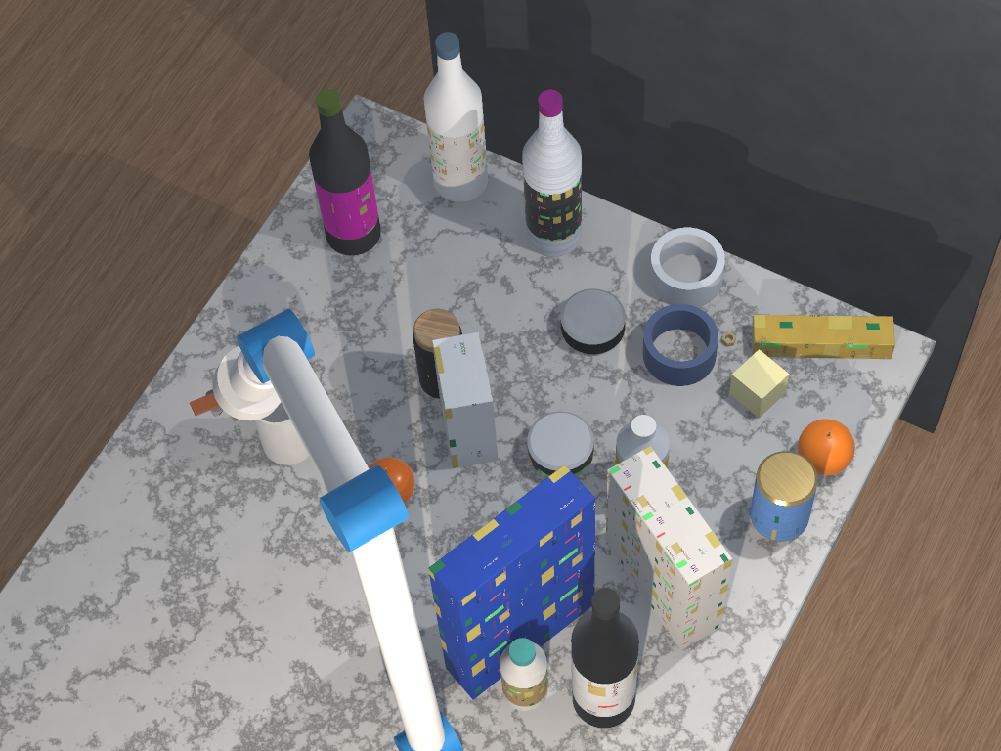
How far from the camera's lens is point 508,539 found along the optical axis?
2.113m

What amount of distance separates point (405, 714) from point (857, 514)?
125.5cm

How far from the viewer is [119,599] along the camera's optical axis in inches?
95.55

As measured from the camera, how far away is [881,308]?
2.969m

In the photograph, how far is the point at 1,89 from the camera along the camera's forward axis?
11.849 feet

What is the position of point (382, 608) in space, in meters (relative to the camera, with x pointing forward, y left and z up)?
(1.846, 0.111, -0.221)

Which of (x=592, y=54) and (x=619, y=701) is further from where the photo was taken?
(x=592, y=54)

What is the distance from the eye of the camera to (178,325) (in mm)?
3348

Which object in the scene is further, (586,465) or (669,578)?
(586,465)

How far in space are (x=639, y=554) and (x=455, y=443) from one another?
0.931 ft

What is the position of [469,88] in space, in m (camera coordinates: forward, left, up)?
(2.523, 0.040, 0.371)

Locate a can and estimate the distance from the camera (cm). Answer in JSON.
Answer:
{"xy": [783, 496], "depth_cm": 234.0}

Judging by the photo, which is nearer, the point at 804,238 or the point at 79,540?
the point at 79,540

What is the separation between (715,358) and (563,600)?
1.388 feet

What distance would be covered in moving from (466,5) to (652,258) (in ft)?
1.787

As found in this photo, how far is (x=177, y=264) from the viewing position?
3.408m

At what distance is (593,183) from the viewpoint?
309.1cm

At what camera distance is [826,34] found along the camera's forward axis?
2517mm
